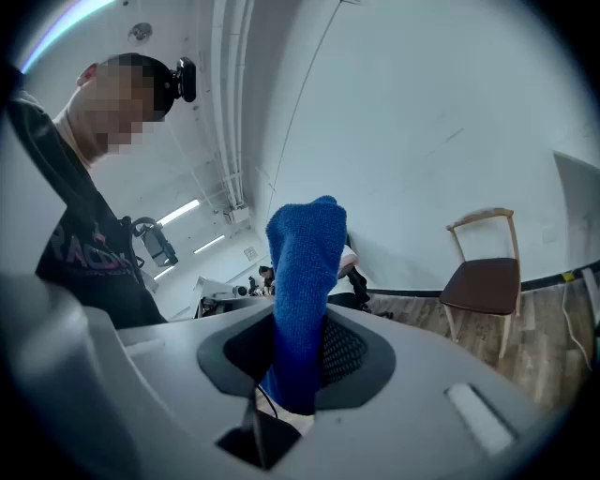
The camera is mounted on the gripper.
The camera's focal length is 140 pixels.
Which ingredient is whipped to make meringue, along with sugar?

Egg whites

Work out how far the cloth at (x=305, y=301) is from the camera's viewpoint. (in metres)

0.075

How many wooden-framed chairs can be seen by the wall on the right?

One chair

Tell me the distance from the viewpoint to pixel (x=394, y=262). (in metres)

1.173

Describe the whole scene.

A close, wide-angle view shows a grey gripper in a white-walled room with a wood-look floor. A person in a dark top with a device strapped to their head stands on the left, and a chair with a brown seat is on the right. Something blue and fuzzy is in the middle, with some equipment in the background.

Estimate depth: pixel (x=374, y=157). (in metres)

0.860

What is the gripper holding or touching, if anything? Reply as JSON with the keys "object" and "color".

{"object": "cloth", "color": "blue"}

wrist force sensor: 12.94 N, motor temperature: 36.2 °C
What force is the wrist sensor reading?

The wrist force sensor reads 12.94 N.

